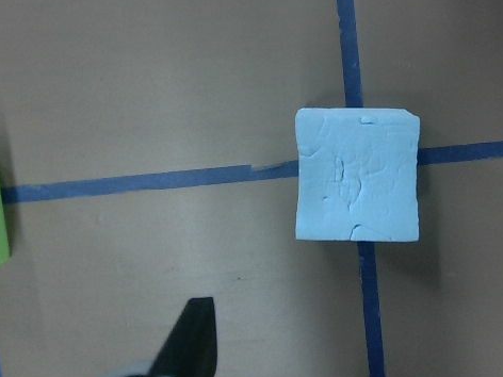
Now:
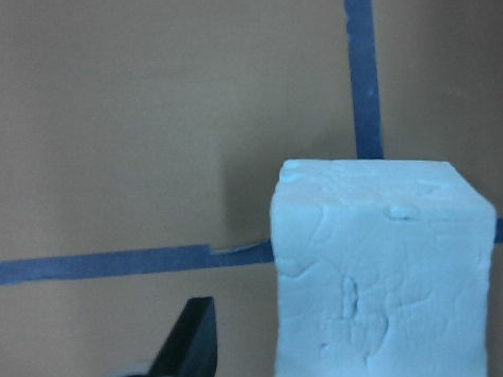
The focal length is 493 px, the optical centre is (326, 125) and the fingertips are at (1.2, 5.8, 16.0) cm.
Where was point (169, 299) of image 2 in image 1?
[222, 202]
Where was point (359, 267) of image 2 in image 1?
[344, 151]
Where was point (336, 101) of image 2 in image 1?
[332, 72]
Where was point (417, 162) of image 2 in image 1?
[384, 109]
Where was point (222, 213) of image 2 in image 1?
[259, 146]
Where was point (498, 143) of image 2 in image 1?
[436, 96]
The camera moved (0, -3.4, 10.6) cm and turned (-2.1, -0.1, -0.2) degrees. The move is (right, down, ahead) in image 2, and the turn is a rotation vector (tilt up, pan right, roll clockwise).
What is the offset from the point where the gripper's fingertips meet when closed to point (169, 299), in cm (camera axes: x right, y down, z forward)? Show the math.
Same point in image 1: (222, 202)
Lens distortion: small
With the camera's turn undone = (222, 202) rotated by (2.1, 0.1, 0.2) degrees = (223, 183)
Parallax in y = 183 - 299 = -116 px
Pixels from centre = 183 - 125 = 58 px
Depth = (focal length × move down - pixels from centre × move ahead) / parallax = (493 × (-3.4) - 58 × 10.6) / (-116) = (-1676.2 - 614.8) / (-116) = -2291 / (-116) = 19.8 cm
Right of the camera = (x - centre x) × depth / focal length = (169 - 326) × 19.8 / 493 = -6.3 cm
Down from the camera = (y - centre y) × depth / focal length = (299 - 125) × 19.8 / 493 = 7.0 cm
Offset = (right, down, depth) - fingertips = (-6.3, 7.0, 19.8) - (1.2, 5.8, 16.0) = (-7.5, 1.2, 3.8) cm
Between the fingers? no
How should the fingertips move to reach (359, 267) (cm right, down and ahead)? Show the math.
Same point in image 1: (344, 151)
Lens distortion: small
With the camera's turn undone = (344, 151) rotated by (2.1, 0.1, 0.2) degrees = (345, 133)
Parallax in y = 133 - 267 = -134 px
Pixels from centre = 133 - 125 = 8 px
Depth = (focal length × move down - pixels from centre × move ahead) / parallax = (493 × (-3.4) - 8 × 10.6) / (-134) = (-1676.2 - 84.8) / (-134) = -1761 / (-134) = 13.1 cm
Right of the camera = (x - centre x) × depth / focal length = (359 - 326) × 13.1 / 493 = 0.9 cm
Down from the camera = (y - centre y) × depth / focal length = (267 - 125) × 13.1 / 493 = 3.8 cm
Offset = (right, down, depth) - fingertips = (0.9, 3.8, 13.1) - (1.2, 5.8, 16.0) = (-0.3, -2.0, -2.9) cm
Between the fingers? no
